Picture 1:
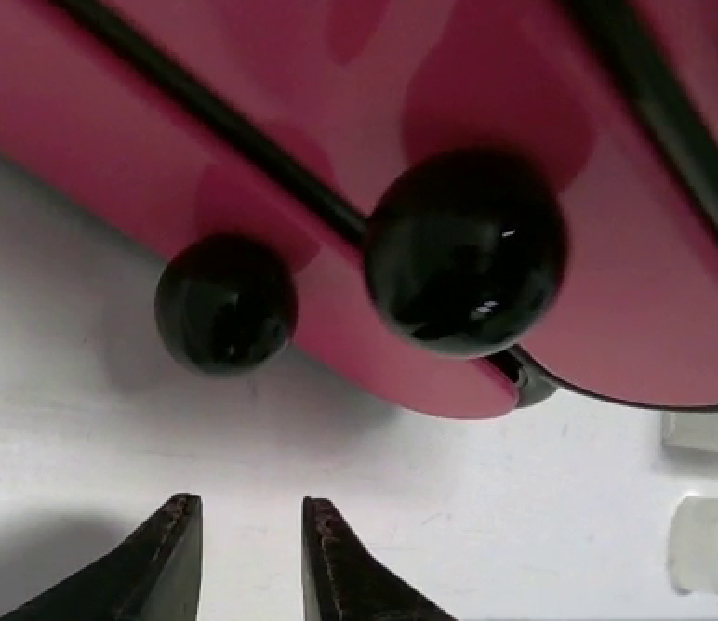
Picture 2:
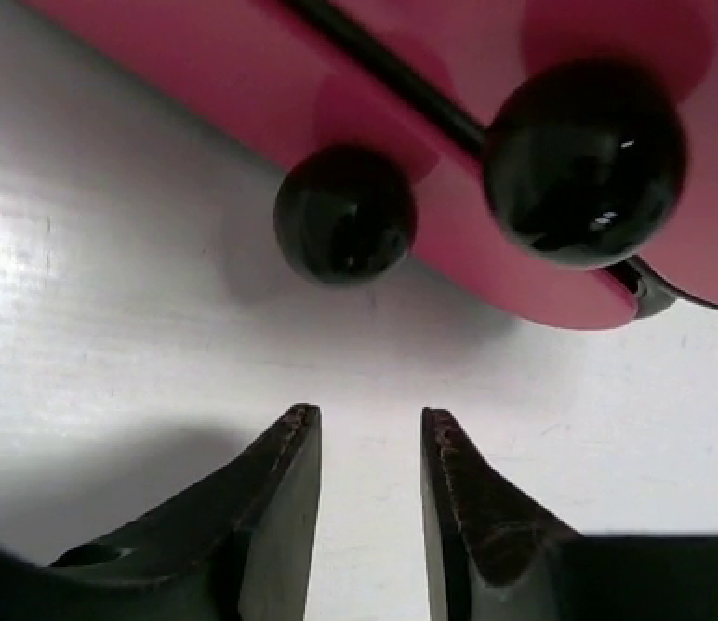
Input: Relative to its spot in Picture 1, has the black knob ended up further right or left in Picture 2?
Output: right
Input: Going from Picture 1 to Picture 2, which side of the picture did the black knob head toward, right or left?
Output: right
